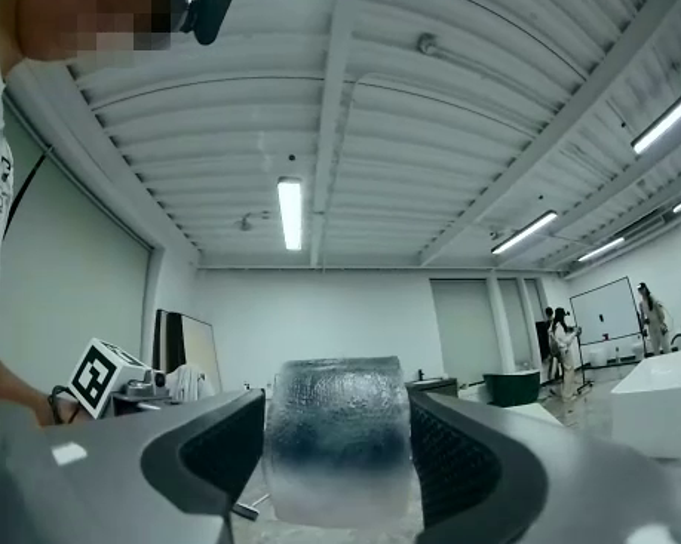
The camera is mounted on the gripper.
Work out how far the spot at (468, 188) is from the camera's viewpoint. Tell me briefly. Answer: Depth: 7.9 ft.
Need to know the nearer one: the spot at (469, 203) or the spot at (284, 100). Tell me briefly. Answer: The spot at (284, 100).
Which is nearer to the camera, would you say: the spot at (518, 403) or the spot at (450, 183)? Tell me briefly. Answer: Closer: the spot at (450, 183)
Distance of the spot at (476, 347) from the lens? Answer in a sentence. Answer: It's roughly 13.4 ft from the lens.
